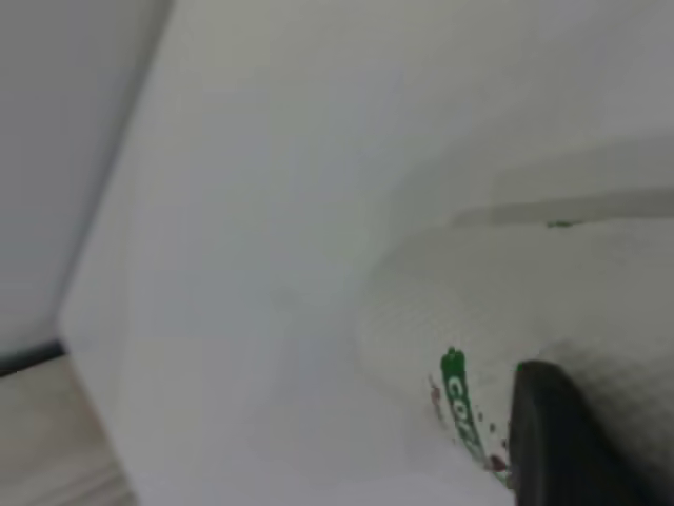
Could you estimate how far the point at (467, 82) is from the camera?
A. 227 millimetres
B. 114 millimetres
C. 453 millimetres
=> A. 227 millimetres
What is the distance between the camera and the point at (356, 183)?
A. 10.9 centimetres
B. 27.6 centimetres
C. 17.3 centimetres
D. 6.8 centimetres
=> B. 27.6 centimetres
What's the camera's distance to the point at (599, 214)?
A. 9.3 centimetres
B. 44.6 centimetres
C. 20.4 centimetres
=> C. 20.4 centimetres
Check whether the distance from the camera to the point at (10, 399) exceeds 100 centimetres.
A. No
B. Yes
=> A. No
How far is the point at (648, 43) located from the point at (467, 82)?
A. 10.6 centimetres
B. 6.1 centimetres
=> B. 6.1 centimetres
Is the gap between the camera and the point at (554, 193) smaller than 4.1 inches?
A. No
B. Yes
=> A. No
